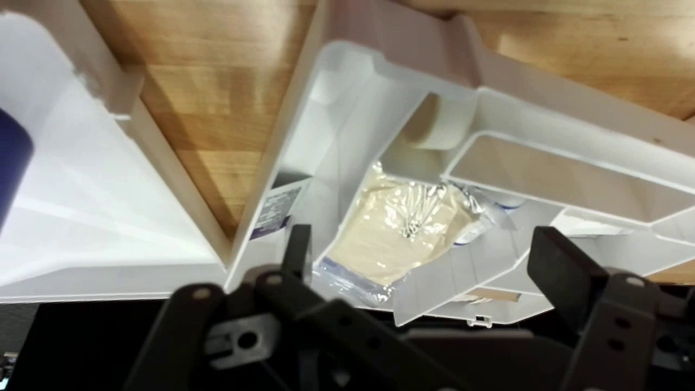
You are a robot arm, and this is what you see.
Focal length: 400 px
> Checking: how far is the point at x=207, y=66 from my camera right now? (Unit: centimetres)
15.4 cm.
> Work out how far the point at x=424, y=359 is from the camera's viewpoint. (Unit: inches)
Close to 3.0 in.
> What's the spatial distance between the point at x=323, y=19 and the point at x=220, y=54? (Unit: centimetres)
That's roughly 5.8 cm.
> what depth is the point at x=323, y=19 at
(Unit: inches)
The depth is 4.3 in.
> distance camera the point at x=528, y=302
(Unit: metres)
It's roughly 0.302 m from the lens.
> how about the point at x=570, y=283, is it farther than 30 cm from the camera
No
